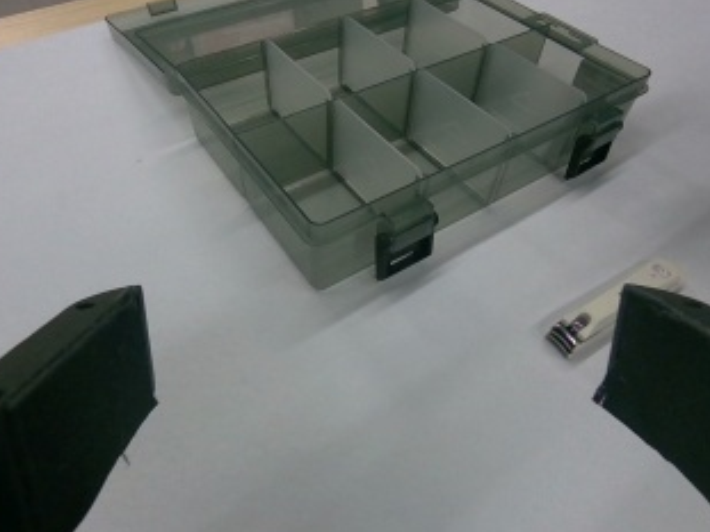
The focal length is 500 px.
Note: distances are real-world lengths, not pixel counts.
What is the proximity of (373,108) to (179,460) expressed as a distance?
17.2cm

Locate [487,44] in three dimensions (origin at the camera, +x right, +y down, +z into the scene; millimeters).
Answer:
(66, -111, 251)

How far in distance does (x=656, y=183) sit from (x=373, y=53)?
15.9 cm

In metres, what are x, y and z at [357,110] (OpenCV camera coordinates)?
(0.001, -0.073, 0.232)

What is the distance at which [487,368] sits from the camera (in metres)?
0.18

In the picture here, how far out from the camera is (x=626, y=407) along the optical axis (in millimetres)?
81

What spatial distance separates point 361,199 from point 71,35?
26.9 cm

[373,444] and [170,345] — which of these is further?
[170,345]

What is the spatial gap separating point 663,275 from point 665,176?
3.08 inches

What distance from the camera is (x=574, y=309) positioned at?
204mm

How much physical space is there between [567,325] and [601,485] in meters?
0.06

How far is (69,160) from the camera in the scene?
25.6 centimetres

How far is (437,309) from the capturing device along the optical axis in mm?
202

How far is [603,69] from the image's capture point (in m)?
0.26

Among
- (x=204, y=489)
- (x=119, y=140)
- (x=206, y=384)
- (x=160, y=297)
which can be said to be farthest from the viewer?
(x=119, y=140)

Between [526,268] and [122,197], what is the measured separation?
0.630 feet

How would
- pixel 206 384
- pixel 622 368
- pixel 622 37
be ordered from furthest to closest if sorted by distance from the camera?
pixel 622 37 → pixel 206 384 → pixel 622 368

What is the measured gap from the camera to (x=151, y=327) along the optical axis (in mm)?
192

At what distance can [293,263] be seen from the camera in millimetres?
215

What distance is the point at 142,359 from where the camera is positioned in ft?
0.27

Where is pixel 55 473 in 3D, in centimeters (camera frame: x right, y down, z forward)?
(-3.8, 2.6, 6.1)

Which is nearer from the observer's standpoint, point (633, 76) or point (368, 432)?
point (368, 432)

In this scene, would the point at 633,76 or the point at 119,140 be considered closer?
the point at 633,76
